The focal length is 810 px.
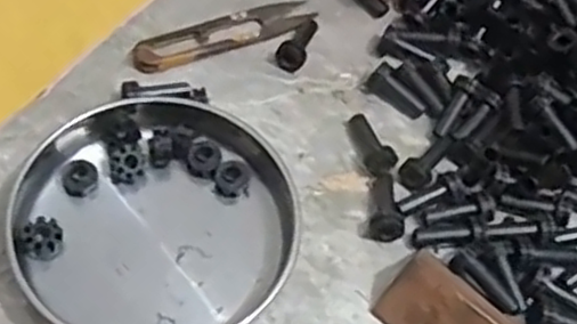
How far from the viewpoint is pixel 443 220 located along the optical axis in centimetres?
43.9

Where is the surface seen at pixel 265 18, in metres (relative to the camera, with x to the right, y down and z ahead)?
(-0.015, -0.092, 0.518)

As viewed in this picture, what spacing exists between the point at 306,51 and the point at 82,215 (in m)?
0.167

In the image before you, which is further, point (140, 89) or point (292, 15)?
point (292, 15)

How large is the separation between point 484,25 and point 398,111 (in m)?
0.085

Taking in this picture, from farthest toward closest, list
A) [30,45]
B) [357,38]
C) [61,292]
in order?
[30,45]
[357,38]
[61,292]

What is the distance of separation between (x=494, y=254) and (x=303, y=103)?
0.470ft

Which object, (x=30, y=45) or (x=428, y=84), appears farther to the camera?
(x=30, y=45)

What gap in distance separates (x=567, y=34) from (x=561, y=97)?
0.048m

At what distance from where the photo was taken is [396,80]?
48.6cm

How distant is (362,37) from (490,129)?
10.3cm

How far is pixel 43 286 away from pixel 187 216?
0.084m

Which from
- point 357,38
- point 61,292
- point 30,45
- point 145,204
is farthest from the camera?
point 30,45

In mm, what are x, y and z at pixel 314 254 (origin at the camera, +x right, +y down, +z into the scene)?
(14, 50, 432)

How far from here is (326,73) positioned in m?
0.495

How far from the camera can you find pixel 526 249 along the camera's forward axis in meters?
0.430

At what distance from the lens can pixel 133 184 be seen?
0.448 m

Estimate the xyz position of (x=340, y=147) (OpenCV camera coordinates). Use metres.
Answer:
(0.030, -0.008, 0.473)

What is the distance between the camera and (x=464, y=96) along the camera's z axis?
47.9cm

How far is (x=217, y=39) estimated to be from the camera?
0.503 metres

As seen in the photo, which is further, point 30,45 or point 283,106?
point 30,45

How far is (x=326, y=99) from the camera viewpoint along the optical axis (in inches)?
19.31

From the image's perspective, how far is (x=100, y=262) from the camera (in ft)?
1.377
